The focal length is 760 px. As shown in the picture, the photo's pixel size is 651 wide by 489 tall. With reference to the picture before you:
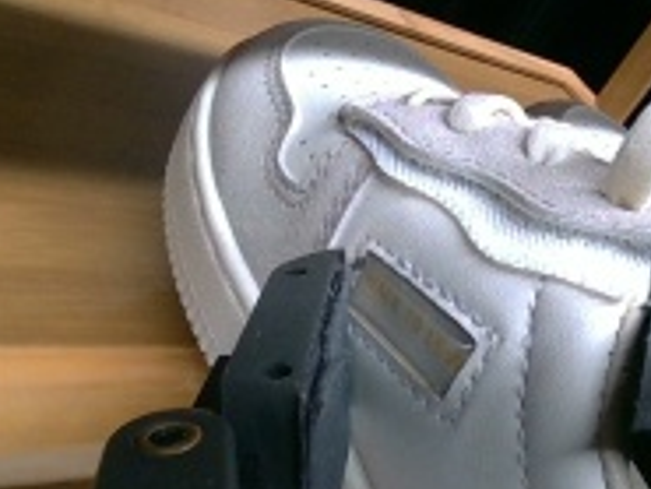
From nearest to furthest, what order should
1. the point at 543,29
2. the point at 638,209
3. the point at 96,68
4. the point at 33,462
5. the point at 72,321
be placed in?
the point at 638,209, the point at 33,462, the point at 72,321, the point at 96,68, the point at 543,29

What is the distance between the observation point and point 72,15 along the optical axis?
22.8 cm

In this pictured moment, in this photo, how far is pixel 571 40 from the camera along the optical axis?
1.464 meters

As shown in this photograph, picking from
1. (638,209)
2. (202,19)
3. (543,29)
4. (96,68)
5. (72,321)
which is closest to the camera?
(638,209)

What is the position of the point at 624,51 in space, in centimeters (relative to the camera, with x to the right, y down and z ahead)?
(55.6, -35.9, 137.1)

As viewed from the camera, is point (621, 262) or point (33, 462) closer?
point (621, 262)

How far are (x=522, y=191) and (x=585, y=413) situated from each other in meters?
0.029

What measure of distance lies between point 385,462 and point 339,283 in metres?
0.023

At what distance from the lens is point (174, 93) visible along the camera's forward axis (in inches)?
8.83

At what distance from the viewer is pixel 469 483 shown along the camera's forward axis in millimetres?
87

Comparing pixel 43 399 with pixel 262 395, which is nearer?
pixel 262 395

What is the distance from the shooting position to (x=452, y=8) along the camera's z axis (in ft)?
5.097

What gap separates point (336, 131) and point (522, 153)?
3.0cm

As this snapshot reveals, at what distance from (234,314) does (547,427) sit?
56mm

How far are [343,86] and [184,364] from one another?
0.059 metres

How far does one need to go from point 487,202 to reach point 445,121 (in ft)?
0.086

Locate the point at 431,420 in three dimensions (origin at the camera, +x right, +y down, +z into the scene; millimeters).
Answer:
(13, 22, 92)

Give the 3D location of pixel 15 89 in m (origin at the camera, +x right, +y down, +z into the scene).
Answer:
(-0.072, -0.036, 0.191)

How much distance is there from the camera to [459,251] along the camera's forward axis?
0.314 feet

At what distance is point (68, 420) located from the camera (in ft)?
0.421

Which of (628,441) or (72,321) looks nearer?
(628,441)

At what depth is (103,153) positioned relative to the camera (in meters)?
0.189

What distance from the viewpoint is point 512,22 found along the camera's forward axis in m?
1.464
